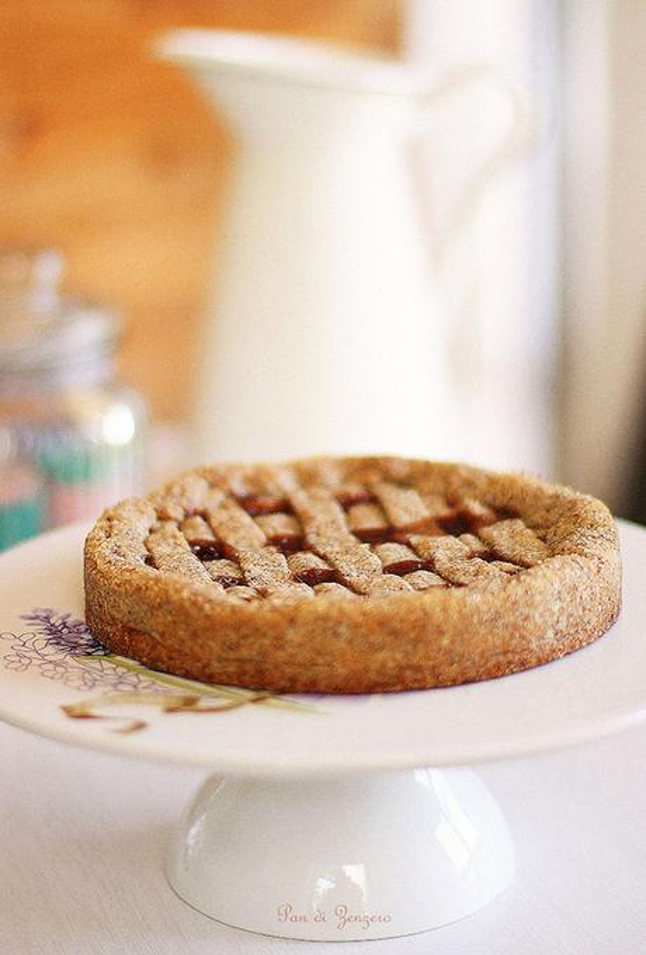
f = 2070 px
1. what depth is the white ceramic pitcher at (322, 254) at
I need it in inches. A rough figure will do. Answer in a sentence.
In camera coordinates, the white ceramic pitcher at (322, 254) has a depth of 53 inches.
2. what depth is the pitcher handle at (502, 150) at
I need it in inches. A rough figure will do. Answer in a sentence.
In camera coordinates, the pitcher handle at (502, 150) has a depth of 51 inches.
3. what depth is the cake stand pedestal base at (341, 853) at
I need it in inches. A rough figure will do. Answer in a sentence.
In camera coordinates, the cake stand pedestal base at (341, 853) has a depth of 32 inches.
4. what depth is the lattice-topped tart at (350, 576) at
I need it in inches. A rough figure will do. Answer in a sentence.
In camera coordinates, the lattice-topped tart at (350, 576) has a depth of 32 inches.
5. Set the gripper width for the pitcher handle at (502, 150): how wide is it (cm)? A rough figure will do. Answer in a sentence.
For the pitcher handle at (502, 150), the width is 7 centimetres.
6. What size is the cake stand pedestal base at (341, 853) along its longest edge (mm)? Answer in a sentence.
The longest measurement of the cake stand pedestal base at (341, 853) is around 136 millimetres.
